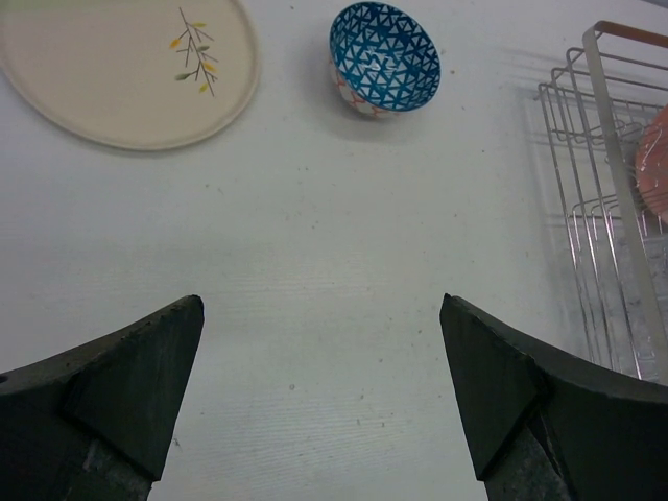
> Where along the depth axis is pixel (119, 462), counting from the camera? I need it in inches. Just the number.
3.7
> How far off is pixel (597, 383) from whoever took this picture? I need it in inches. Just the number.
2.7
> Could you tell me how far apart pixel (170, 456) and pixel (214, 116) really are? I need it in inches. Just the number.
11.4
